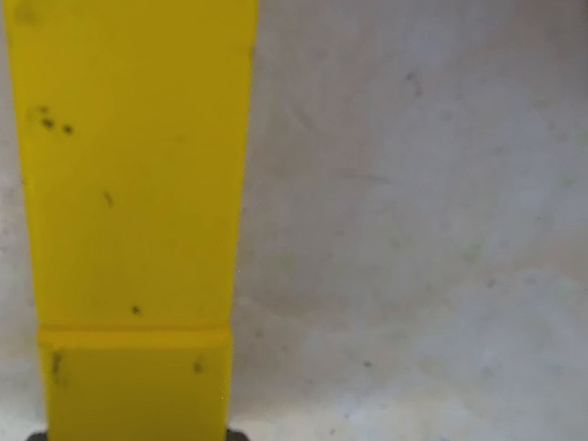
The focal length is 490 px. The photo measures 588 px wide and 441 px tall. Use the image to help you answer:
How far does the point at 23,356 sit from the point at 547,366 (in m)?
0.10

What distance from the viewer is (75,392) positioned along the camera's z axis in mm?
74

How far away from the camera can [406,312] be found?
0.10 metres

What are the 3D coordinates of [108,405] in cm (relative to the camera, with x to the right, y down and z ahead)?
(-3.0, 2.8, 7.7)

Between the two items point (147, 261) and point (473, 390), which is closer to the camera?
point (147, 261)

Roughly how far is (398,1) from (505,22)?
0.02 metres

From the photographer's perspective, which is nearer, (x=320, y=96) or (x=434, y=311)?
(x=320, y=96)

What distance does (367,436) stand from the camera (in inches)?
4.67

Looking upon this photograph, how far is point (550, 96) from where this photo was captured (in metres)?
0.09

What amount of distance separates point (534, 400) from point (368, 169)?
0.07 m

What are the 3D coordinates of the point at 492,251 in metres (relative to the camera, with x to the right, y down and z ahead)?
(0.032, 0.004, 0.100)

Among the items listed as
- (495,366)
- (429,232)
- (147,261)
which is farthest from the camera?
(495,366)

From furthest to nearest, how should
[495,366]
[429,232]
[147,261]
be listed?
[495,366], [429,232], [147,261]

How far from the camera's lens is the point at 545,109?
0.289 feet

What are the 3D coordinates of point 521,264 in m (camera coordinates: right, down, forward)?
(0.037, 0.006, 0.104)

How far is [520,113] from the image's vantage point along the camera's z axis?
8.7cm

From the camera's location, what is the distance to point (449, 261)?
0.325ft

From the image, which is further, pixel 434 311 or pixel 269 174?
pixel 434 311

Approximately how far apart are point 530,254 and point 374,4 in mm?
53

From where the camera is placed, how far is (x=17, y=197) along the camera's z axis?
7.0 centimetres

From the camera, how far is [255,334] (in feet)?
0.32

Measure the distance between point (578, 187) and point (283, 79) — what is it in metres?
0.05

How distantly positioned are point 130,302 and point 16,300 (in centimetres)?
2.7
